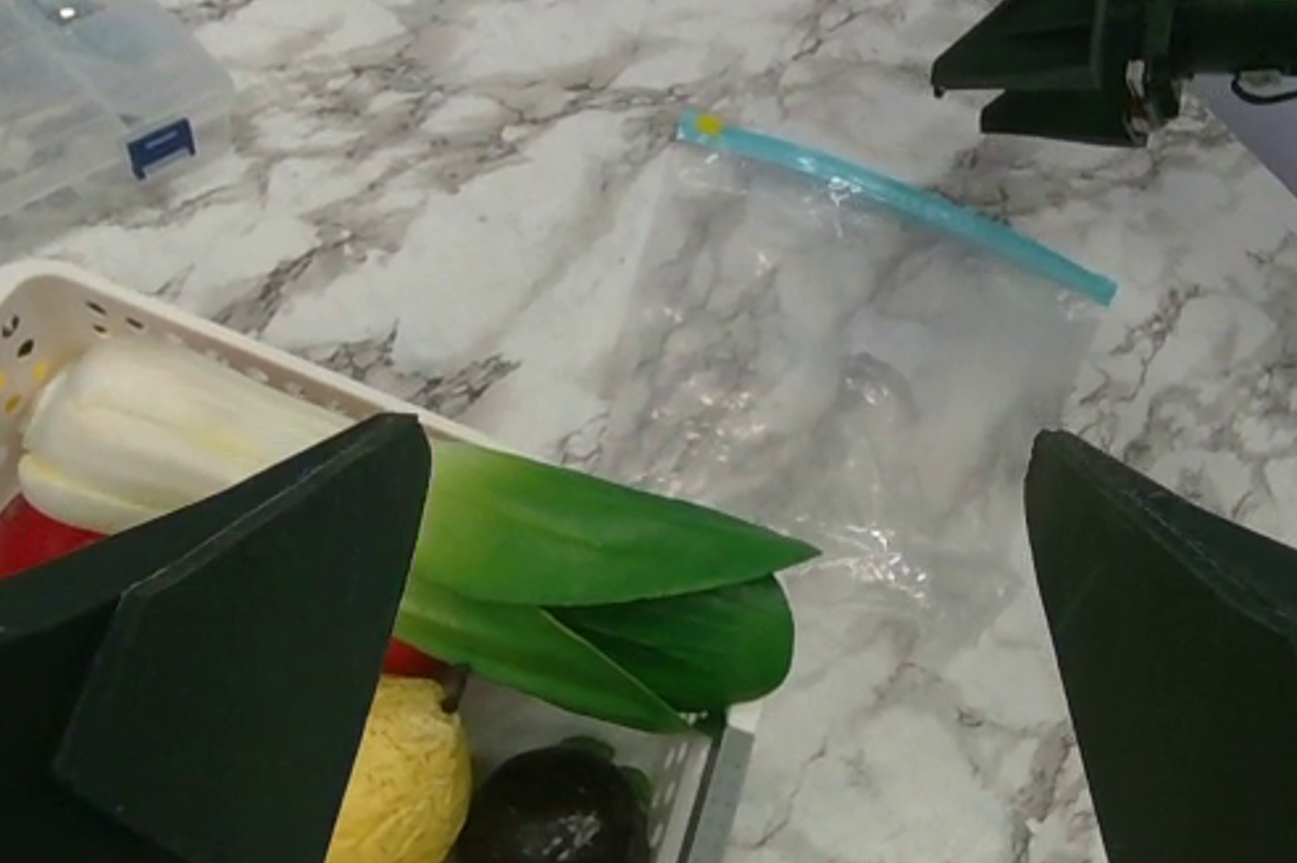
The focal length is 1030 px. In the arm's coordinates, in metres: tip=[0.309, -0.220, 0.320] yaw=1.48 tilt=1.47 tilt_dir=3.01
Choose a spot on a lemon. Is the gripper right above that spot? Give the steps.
Lemon: pixel (411, 782)
Where the gripper would land: (508, 776)
Error right in the image ≈ -0.030 m
Error up in the image ≈ -0.009 m
Image right, in the arm's axes = (cos(yaw), sin(yaw)) = (cos(1.48), sin(1.48)) = (0.091, 0.996)
Image up, in the arm's axes = (-sin(yaw), cos(yaw)) = (-0.996, 0.091)
Move = error right × image right + error up × image up = -0.030 × (0.091, 0.996) + (-0.009) × (-0.996, 0.091) = (0.006, -0.031) m
Goal = tip + move = (0.309, -0.220) + (0.006, -0.031) = (0.315, -0.251) m
Length of the move = √(0.006² + (-0.031)²) = 0.032 m
Lined up (within 0.02 m)? 0.032 ≥ 0.02, so no
